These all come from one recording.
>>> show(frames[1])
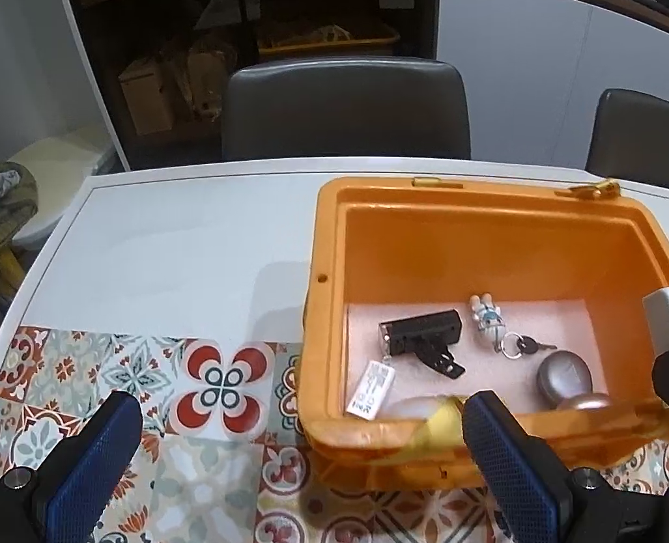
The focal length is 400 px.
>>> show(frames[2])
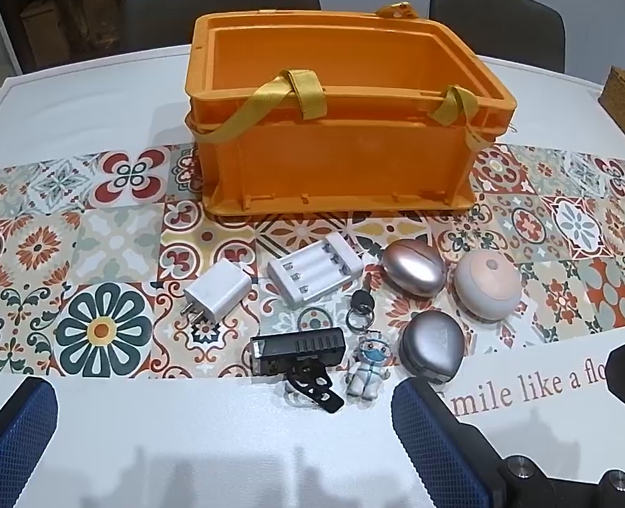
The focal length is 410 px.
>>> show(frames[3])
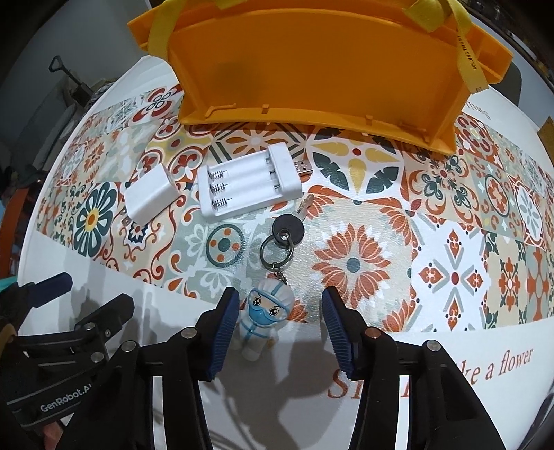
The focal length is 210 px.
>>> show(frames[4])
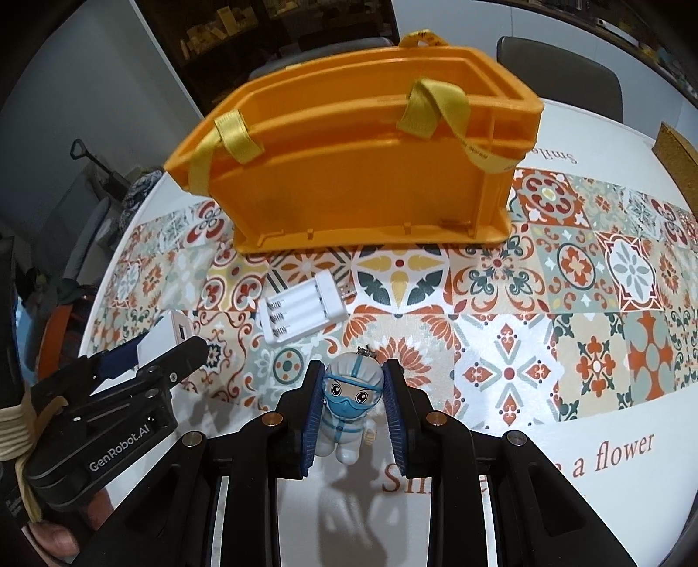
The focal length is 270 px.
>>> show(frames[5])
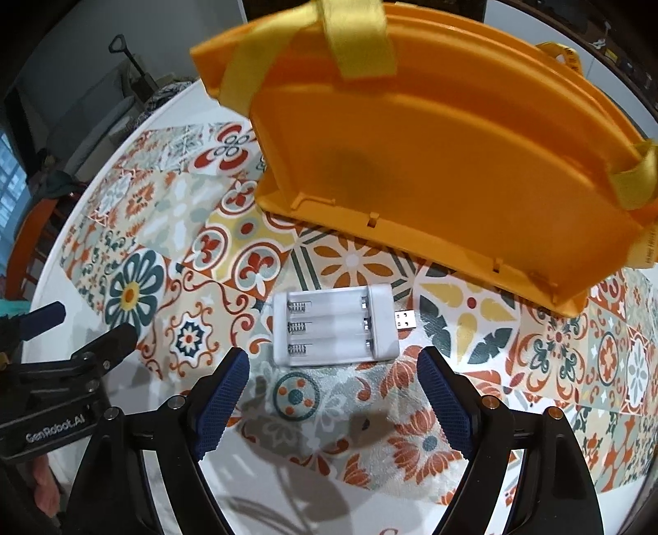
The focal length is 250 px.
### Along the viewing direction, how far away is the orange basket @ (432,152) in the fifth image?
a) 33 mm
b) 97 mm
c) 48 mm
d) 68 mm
b) 97 mm

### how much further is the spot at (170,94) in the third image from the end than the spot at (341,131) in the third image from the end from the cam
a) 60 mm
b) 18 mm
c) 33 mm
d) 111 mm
a) 60 mm

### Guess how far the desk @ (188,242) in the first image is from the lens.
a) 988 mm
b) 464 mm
b) 464 mm

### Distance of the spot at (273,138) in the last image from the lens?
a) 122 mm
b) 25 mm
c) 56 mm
a) 122 mm

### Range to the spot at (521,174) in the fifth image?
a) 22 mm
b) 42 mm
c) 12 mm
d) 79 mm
d) 79 mm

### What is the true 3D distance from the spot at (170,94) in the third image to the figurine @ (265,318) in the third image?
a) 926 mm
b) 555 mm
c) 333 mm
c) 333 mm

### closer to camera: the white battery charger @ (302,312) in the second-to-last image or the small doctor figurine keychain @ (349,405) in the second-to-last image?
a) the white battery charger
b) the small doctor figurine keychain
b) the small doctor figurine keychain

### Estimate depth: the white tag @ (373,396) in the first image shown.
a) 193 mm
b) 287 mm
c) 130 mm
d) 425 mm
b) 287 mm

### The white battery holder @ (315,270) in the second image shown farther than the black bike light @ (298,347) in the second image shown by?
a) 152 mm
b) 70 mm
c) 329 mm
b) 70 mm

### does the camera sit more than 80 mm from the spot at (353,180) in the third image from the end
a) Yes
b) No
a) Yes

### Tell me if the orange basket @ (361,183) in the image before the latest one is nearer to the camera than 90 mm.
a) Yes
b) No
b) No

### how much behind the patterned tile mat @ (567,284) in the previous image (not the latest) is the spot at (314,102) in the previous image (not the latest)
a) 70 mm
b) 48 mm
a) 70 mm

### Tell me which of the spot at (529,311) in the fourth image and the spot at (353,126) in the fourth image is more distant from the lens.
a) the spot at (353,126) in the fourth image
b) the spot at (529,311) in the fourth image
b) the spot at (529,311) in the fourth image

